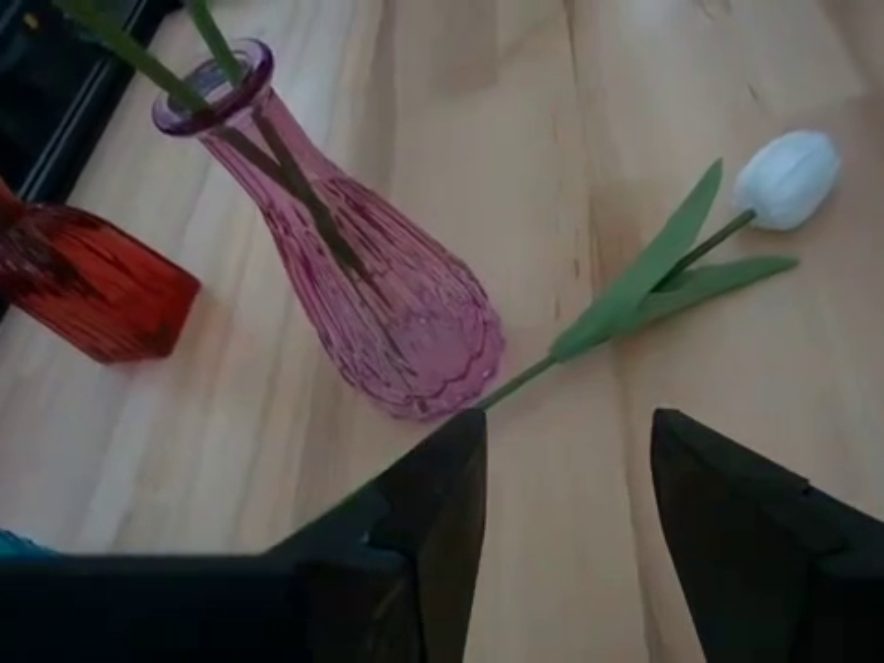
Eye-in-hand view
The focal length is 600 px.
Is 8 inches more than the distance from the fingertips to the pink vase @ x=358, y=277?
yep
